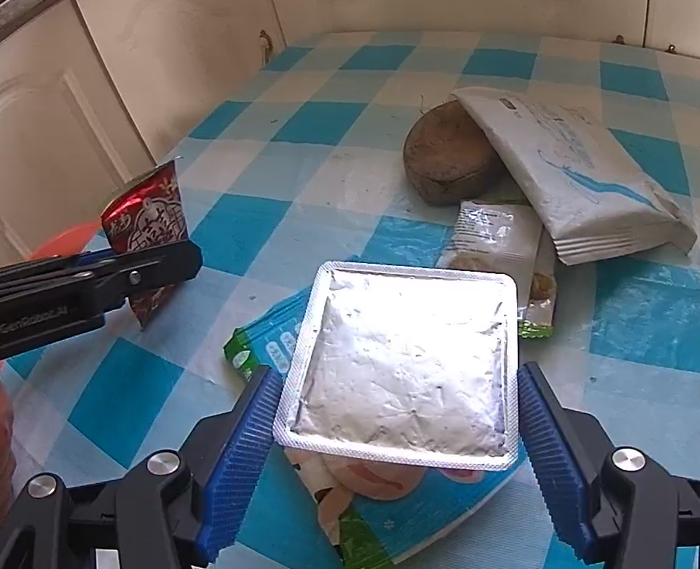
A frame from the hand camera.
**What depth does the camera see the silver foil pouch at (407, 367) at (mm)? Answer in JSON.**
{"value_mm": 119}

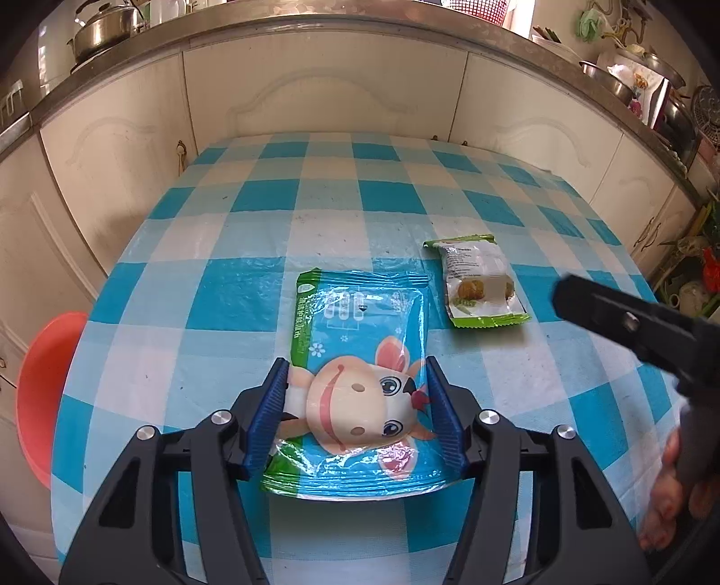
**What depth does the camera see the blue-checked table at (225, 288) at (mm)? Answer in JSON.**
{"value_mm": 156}

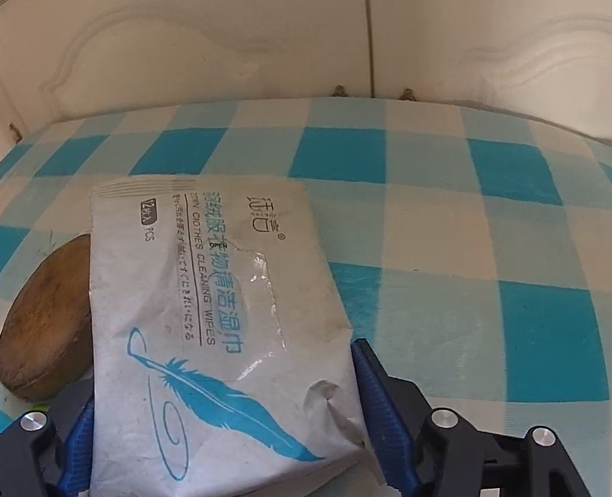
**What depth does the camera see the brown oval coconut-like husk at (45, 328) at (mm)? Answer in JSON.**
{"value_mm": 126}

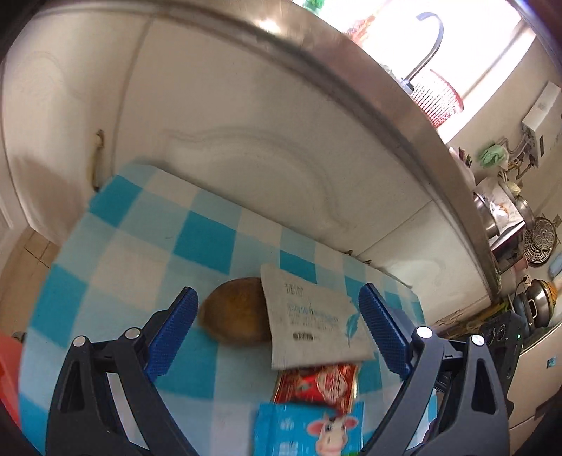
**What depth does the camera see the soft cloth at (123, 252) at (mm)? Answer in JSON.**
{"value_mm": 143}

